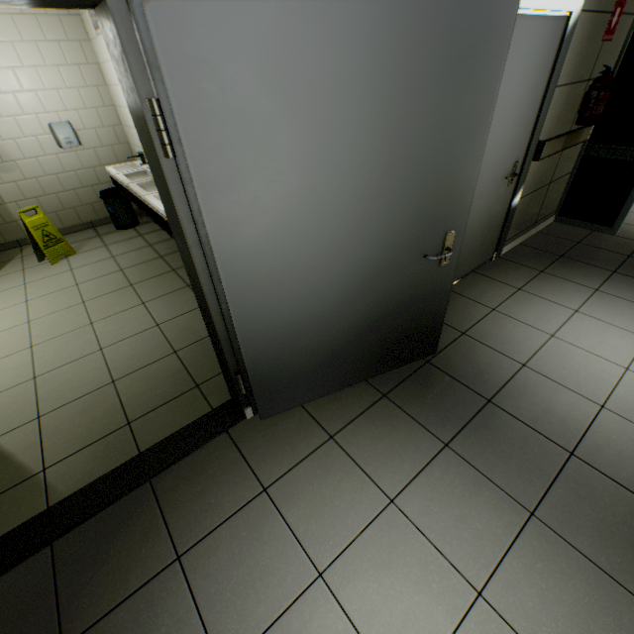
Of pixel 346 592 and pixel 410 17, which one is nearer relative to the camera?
pixel 410 17

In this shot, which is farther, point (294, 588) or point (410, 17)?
point (294, 588)

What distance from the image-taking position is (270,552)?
1.57 metres

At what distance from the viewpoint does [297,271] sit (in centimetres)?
159

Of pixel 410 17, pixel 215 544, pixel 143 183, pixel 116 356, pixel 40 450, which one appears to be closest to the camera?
pixel 410 17

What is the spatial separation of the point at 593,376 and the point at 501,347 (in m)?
0.61

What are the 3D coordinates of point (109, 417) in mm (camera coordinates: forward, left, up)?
(2260, 1479, -717)

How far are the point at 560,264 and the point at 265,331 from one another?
3.56m

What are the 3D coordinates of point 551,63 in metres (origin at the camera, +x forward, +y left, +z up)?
(2.57, -1.90, 2.05)

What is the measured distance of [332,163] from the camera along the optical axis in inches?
53.6

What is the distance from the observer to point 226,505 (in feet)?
5.74

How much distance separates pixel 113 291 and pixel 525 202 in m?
4.78

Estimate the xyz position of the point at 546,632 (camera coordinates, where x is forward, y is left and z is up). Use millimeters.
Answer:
(1297, -938, -1291)

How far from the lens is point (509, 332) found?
2.71 m

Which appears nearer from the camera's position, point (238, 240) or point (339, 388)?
point (238, 240)

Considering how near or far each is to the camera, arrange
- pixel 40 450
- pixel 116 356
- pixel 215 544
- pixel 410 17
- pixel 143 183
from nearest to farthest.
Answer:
pixel 410 17 → pixel 215 544 → pixel 40 450 → pixel 116 356 → pixel 143 183

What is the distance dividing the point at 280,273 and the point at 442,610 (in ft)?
5.43

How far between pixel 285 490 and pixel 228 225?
4.79ft

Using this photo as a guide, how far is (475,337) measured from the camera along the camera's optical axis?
8.82ft

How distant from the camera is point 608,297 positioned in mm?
3008

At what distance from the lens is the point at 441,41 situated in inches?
49.5

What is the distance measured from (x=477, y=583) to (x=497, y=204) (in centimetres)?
305

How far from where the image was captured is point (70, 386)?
8.24ft
